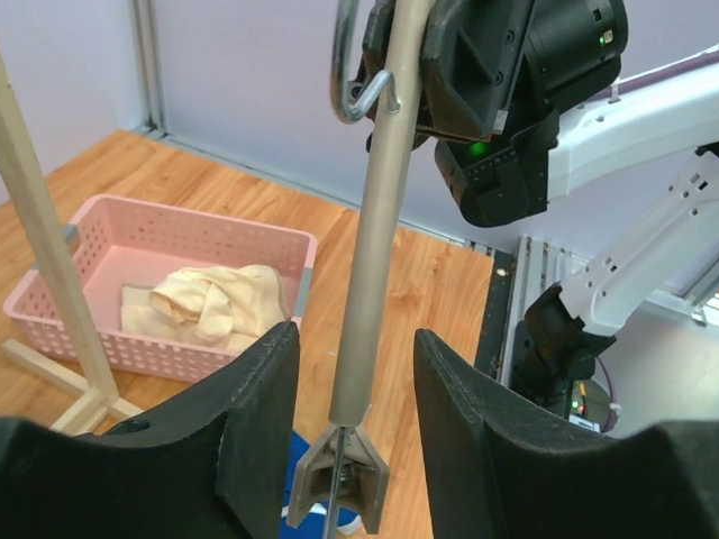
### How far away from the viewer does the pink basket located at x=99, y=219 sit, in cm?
about 62.0 cm

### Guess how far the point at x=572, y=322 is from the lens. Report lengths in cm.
about 51.1 cm

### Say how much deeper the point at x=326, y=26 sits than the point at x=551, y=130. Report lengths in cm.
about 42.8 cm

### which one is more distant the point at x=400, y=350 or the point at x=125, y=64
the point at x=125, y=64

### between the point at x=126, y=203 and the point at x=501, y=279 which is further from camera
the point at x=501, y=279

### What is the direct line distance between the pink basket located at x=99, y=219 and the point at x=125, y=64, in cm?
about 36.6 cm

